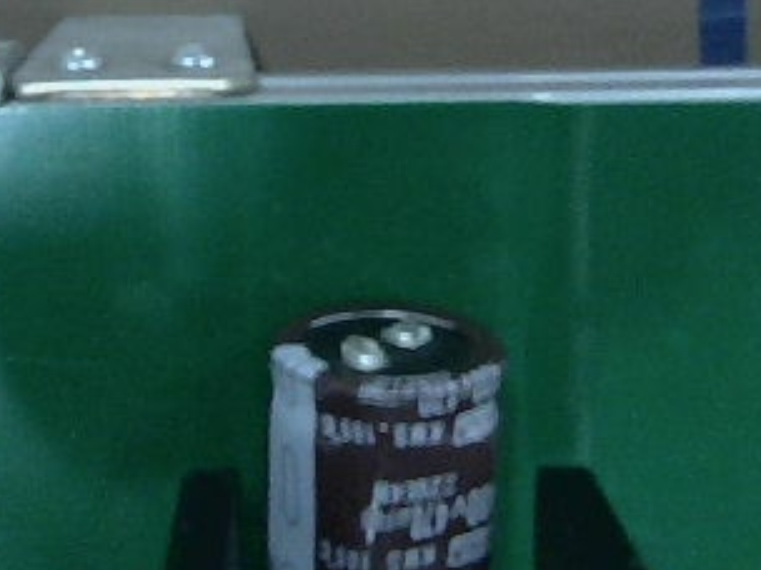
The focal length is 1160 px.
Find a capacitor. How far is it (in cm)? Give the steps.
Location: (384, 393)
Opposite edges: (271, 512), (491, 516)
Apparent size = sqrt((491 - 271)^2 + (516 - 512)^2) = 220 px
Physical size ≈ 2.8 cm
Distance from the camera = focal length * physical size / apparent size = 1160 * 2.8 / 220 = 14.8 cm
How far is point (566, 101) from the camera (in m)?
0.16
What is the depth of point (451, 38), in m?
0.23
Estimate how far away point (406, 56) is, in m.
0.23
